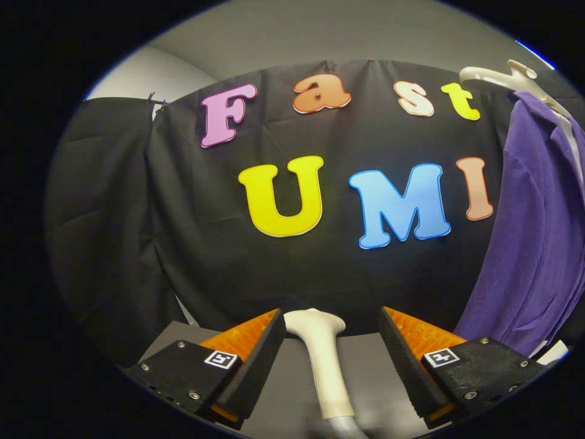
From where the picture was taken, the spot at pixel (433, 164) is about 57.1 cm away.
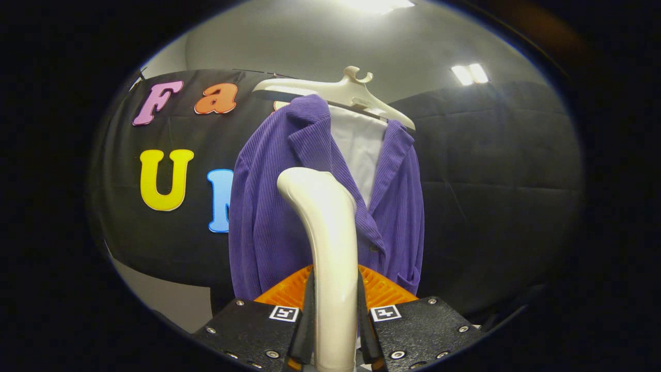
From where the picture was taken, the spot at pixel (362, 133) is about 28.0 cm away.
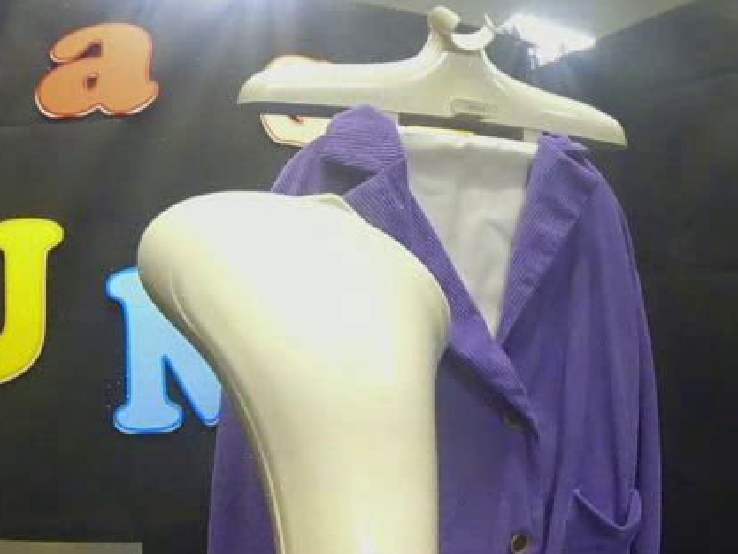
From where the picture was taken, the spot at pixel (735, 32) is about 80.1 cm away.
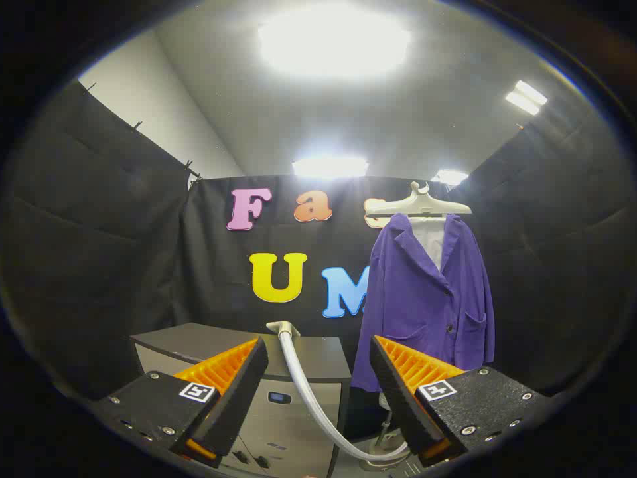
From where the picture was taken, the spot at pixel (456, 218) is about 61.6 cm away.
